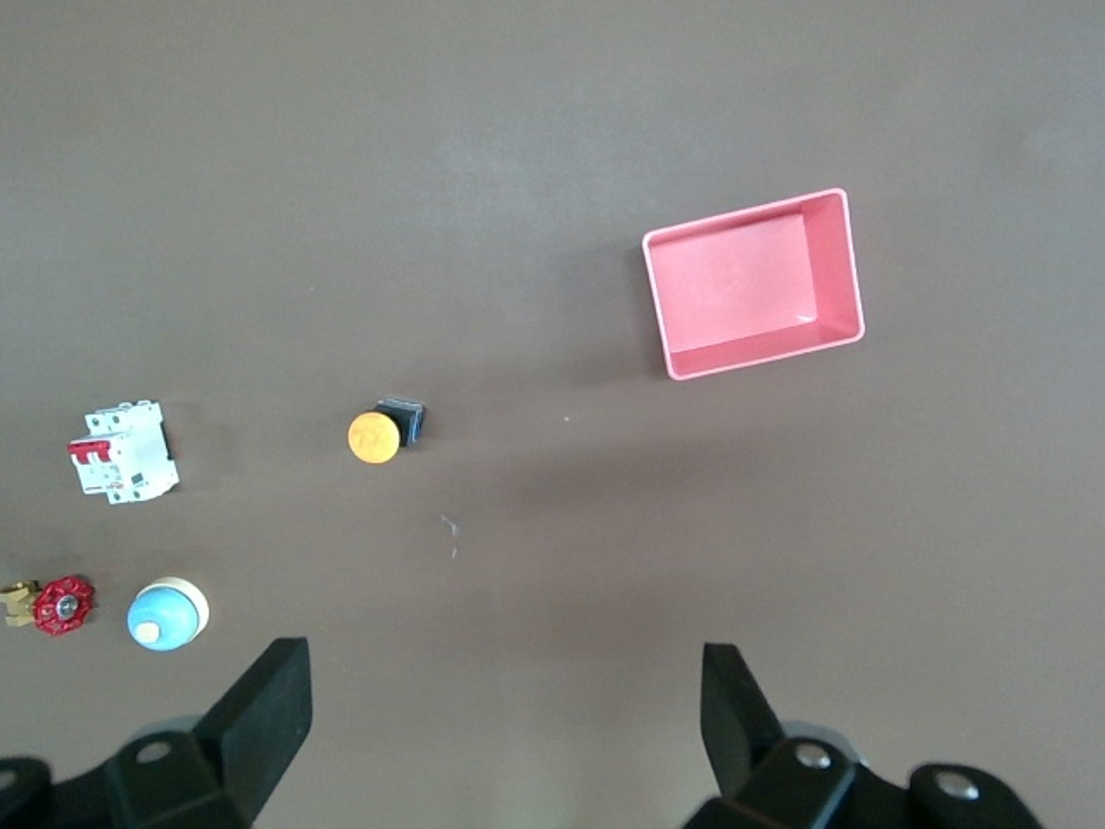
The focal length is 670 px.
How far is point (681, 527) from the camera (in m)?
0.593
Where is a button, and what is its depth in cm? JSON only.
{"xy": [375, 436], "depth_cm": 49.8}
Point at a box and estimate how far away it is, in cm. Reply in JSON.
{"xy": [755, 282], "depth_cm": 54.1}
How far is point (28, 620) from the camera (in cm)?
60.0
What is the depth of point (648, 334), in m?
0.556
